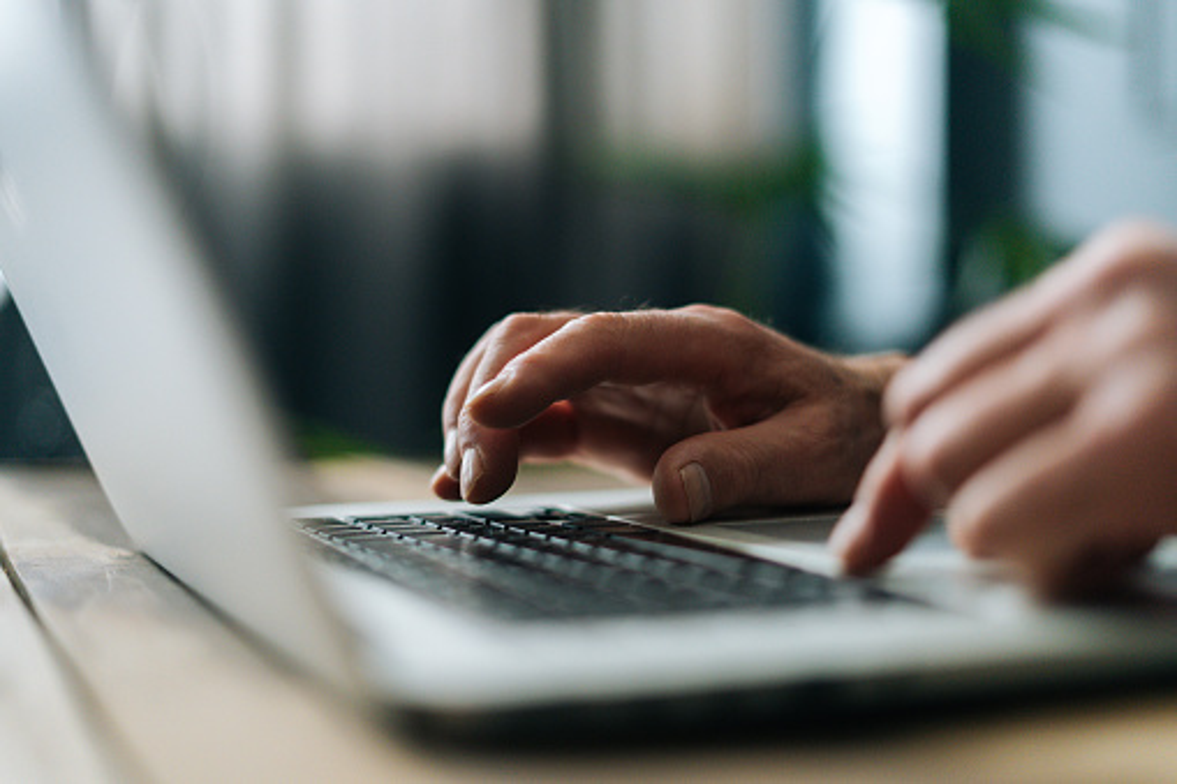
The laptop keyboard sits 21 in from the camera.
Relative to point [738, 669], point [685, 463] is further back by 12 in.
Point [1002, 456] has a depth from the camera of 19 in.
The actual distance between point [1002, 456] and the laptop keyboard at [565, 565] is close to 6 in.
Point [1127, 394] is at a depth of 18 in.
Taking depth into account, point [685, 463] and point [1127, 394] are 11 in apart.
